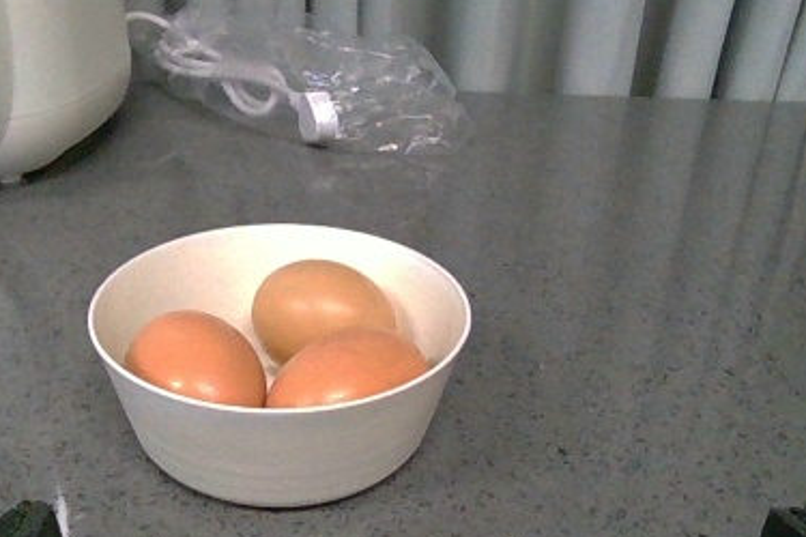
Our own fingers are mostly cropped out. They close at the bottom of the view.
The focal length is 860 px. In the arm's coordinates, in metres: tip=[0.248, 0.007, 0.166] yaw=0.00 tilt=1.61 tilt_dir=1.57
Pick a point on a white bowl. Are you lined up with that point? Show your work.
White bowl: pixel (248, 456)
Spot straight below the gripper: below the picture
Offset right in the picture ≈ -0.030 m
Offset up in the picture ≈ 0.113 m
Picture right, in the arm's axes = (cos(yaw), sin(yaw)) = (cos(0.00), sin(0.00)) = (1.000, 0.000)
Picture up, in the arm's axes = (-sin(yaw), cos(yaw)) = (0.000, 1.000)
Move = offset right × picture right + offset up × picture up = -0.030 × (1.000, 0.000) + 0.113 × (0.000, 1.000) = (-0.030, 0.113) m
New position = tip + move = (0.248, 0.007) + (-0.030, 0.113) = (0.218, 0.120) m
Length of the move = √((-0.030)² + 0.113²) = 0.117 m
Lined up (within 0.02 m)? 0.117 ≥ 0.02, so no
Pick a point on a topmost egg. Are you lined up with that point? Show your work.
Topmost egg: pixel (310, 299)
Spot straight below the gripper: below the picture
Offset right in the picture ≈ -0.014 m
Offset up in the picture ≈ 0.183 m
Picture right, in the arm's axes = (cos(yaw), sin(yaw)) = (cos(0.00), sin(0.00)) = (1.000, 0.000)
Picture up, in the arm's axes = (-sin(yaw), cos(yaw)) = (0.000, 1.000)
Move = offset right × picture right + offset up × picture up = -0.014 × (1.000, 0.000) + 0.183 × (0.000, 1.000) = (-0.014, 0.183) m
New position = tip + move = (0.248, 0.007) + (-0.014, 0.183) = (0.234, 0.190) m
Length of the move = √((-0.014)² + 0.183²) = 0.184 m
Lined up (within 0.02 m)? 0.184 ≥ 0.02, so no
